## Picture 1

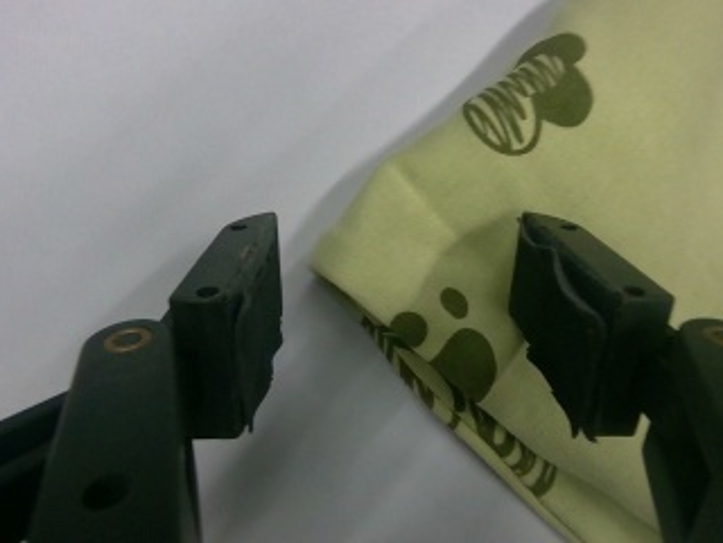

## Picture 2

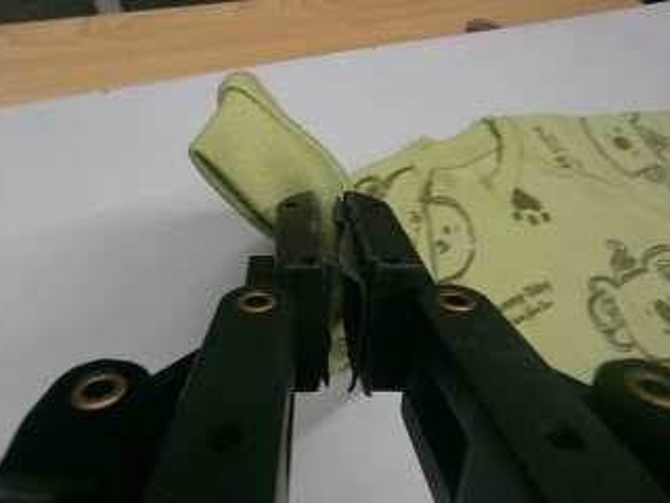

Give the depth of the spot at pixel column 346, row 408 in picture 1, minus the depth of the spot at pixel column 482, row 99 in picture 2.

-9in

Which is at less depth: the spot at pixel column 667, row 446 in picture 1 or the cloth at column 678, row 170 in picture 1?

The spot at pixel column 667, row 446 in picture 1

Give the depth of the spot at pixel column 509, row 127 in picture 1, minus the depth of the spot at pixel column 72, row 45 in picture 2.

-8in

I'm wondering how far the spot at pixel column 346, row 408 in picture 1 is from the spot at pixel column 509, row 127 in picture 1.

3in

